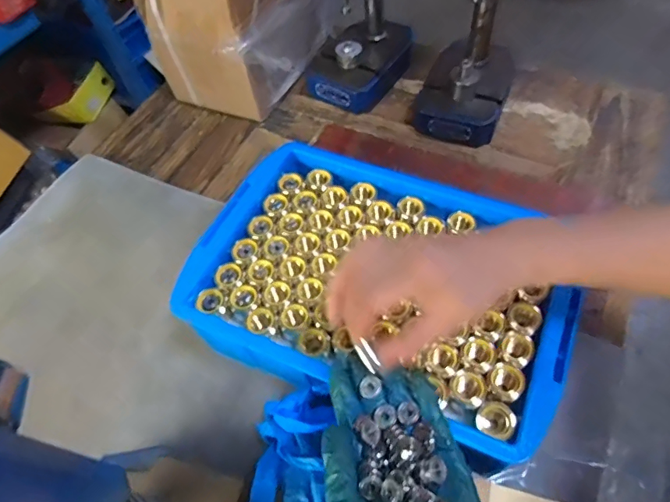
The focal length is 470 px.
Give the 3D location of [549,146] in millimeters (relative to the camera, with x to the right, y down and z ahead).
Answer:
(318, -154, 675)

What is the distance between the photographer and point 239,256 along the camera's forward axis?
0.484 m

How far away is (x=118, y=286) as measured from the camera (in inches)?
23.02

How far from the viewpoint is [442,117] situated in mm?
664

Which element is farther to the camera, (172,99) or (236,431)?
(172,99)

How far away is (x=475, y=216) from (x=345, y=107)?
1.156 ft

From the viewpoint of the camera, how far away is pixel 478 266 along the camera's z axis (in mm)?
289

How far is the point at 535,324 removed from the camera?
418 mm

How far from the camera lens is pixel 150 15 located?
0.665m

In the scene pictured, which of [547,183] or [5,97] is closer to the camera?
[547,183]

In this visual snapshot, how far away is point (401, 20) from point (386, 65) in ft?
5.407

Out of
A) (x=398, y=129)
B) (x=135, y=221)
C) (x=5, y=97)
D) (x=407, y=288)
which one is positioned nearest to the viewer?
(x=407, y=288)

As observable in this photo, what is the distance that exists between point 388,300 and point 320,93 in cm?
54.6

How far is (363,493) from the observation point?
286mm

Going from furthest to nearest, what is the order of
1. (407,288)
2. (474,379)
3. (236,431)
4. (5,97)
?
(5,97), (236,431), (474,379), (407,288)

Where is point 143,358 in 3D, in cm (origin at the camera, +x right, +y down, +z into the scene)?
(-21.7, 12.2, 53.7)

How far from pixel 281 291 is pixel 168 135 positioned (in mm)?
423

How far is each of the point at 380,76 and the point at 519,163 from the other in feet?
0.865

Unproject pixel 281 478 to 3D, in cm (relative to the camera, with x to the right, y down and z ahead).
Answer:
(-4.7, 20.1, 41.4)

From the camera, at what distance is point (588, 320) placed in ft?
1.657

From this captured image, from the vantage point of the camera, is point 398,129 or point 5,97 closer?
point 398,129

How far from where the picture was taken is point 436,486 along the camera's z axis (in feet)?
0.910

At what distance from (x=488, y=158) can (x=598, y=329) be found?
287 mm
